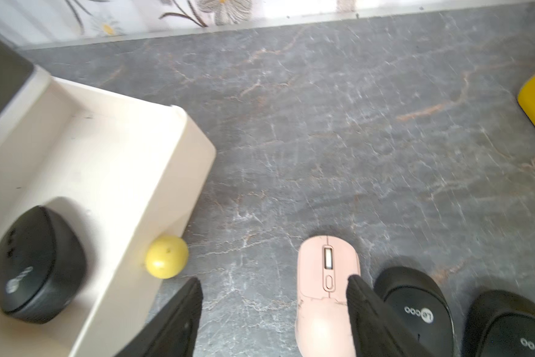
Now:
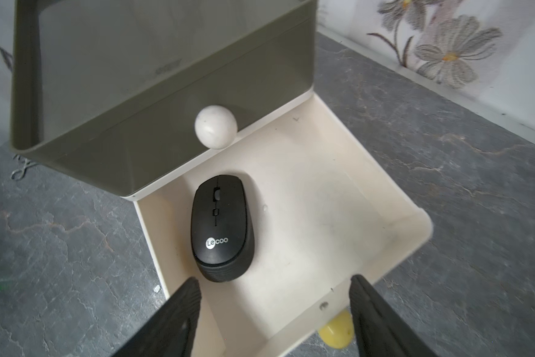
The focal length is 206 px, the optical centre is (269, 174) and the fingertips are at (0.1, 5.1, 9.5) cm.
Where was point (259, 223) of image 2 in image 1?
[87, 230]
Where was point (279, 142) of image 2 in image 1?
[81, 148]
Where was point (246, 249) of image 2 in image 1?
[59, 261]
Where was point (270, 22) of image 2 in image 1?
out of view
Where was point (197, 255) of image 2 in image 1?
[4, 309]
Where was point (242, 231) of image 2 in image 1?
[49, 248]
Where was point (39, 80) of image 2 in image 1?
out of view
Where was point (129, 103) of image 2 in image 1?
out of view
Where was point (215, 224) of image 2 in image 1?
[13, 263]
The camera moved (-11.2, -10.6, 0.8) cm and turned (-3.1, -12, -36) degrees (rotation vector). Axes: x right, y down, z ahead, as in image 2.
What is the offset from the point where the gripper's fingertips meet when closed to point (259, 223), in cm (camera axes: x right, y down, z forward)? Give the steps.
Same point in image 1: (87, 230)
Lens distortion: small
Corrected for the turn = (87, 230) rotated by (3.1, 12, 36) degrees = (155, 123)
Disparity in x = 155 - 259 = -104 px
Pixels from centre = 155 - 269 = -114 px
Depth = (focal length * move right - pixels from centre * move ahead) / disparity = (206 * (-11.2) - (-114) * 0.8) / (-104) = (-2307.2 - (-91.2)) / (-104) = -2216 / (-104) = 21.3 cm
Right of the camera: about -1.0 cm
Down from the camera: about 4.7 cm
Offset = (right, down, depth) - fingertips = (-1.0, 4.7, 21.3) - (0.1, 5.1, 9.5) = (-1.1, -0.4, 11.8) cm
Between the fingers? no
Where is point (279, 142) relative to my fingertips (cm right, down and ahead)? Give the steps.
Same point in image 1: (81, 148)
Lens distortion: small
Corrected for the turn = (81, 148) rotated by (3.1, 12, 36) degrees = (189, 59)
Disparity in x = 189 - 279 = -90 px
Pixels from centre = 189 - 269 = -80 px
Depth = (focal length * move right - pixels from centre * move ahead) / disparity = (206 * (-11.2) - (-80) * 0.8) / (-90) = (-2307.2 - (-64)) / (-90) = -2243.2 / (-90) = 24.9 cm
Right of the camera: about 1.2 cm
Down from the camera: about -3.6 cm
Offset = (right, down, depth) - fingertips = (1.2, -3.6, 24.9) - (0.1, 5.1, 9.5) = (1.1, -8.7, 15.4) cm
Between the fingers? no
